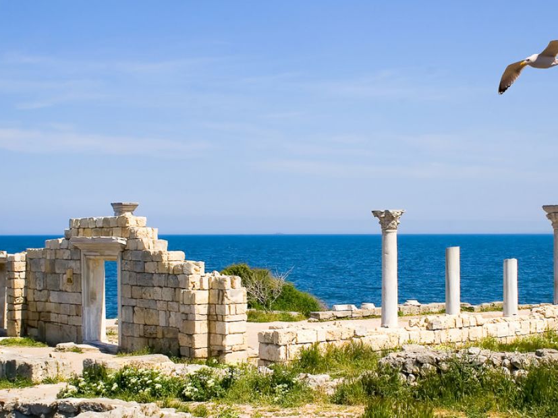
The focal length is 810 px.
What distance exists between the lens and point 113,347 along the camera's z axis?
19.2 metres

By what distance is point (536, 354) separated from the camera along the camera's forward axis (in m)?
11.1

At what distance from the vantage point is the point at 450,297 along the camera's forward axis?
793 inches

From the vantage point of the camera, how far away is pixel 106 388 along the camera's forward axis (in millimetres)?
11211

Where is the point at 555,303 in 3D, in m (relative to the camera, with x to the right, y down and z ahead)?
(7.59, 2.60, 22.09)

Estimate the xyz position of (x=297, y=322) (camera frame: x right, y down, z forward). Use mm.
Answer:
(551, 3308, 23651)

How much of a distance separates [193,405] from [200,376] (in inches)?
43.8

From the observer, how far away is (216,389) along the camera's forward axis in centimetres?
1093

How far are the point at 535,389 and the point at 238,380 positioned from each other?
13.5 ft

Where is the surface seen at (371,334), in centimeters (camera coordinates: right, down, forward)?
(183, 250, 1607)

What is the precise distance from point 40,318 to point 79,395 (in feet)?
38.3

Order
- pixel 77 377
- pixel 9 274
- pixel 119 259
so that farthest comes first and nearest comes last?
pixel 9 274
pixel 119 259
pixel 77 377

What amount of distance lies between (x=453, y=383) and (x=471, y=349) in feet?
4.68

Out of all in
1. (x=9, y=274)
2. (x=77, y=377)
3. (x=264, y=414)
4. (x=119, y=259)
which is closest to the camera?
(x=264, y=414)

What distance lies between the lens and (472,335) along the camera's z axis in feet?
57.1

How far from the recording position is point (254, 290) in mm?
29578

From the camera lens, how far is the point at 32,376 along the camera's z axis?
45.4 feet

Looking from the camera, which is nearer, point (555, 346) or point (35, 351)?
point (555, 346)

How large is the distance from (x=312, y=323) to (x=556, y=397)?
47.7ft

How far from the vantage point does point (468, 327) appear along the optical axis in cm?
1750

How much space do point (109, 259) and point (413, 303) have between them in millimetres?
11760

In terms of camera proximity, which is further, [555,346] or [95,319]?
[95,319]

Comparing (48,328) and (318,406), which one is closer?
(318,406)
